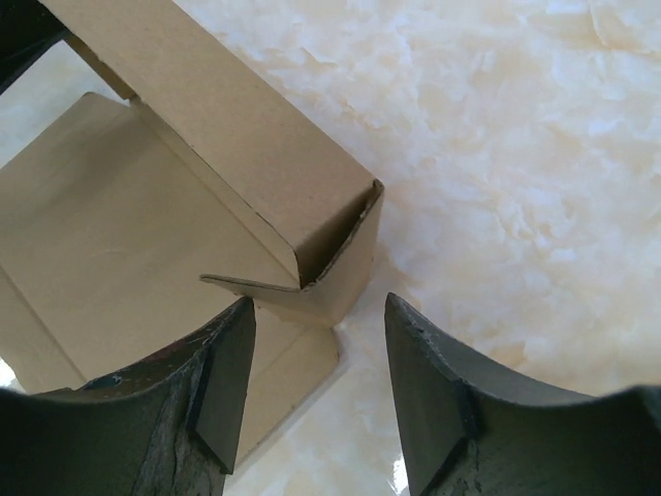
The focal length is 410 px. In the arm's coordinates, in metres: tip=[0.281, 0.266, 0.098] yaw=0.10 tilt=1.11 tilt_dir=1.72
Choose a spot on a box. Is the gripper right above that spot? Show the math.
Box: at (200, 178)
Where the gripper would land: (332, 319)
Offset right in the picture: about -0.085 m
Offset up in the picture: about 0.090 m
Picture right, in the arm's axes = (cos(yaw), sin(yaw)) = (cos(0.10), sin(0.10)) = (0.995, 0.100)
Picture up, in the arm's axes = (-sin(yaw), cos(yaw)) = (-0.100, 0.995)
Move = offset right * picture right + offset up * picture up = -0.085 * (0.995, 0.100) + 0.090 * (-0.100, 0.995) = (-0.094, 0.081) m
Target = tip + move = (0.281, 0.266) + (-0.094, 0.081) = (0.187, 0.347) m
Length of the move = sqrt((-0.094)^2 + 0.081^2) = 0.124 m
Lined up (within 0.02 m)? 0.124 >= 0.02, so no
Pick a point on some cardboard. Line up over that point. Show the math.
Cardboard: at (111, 226)
Where the gripper would land: (332, 319)
Offset right in the picture: about -0.144 m
Offset up in the picture: about 0.060 m
Picture right, in the arm's axes = (cos(yaw), sin(yaw)) = (cos(0.10), sin(0.10)) = (0.995, 0.100)
Picture up, in the arm's axes = (-sin(yaw), cos(yaw)) = (-0.100, 0.995)
Move = offset right * picture right + offset up * picture up = -0.144 * (0.995, 0.100) + 0.060 * (-0.100, 0.995) = (-0.149, 0.045) m
Target = tip + move = (0.281, 0.266) + (-0.149, 0.045) = (0.132, 0.311) m
Length of the move = sqrt((-0.149)^2 + 0.045^2) = 0.156 m
Lined up already (within 0.02 m)? 0.156 >= 0.02, so no
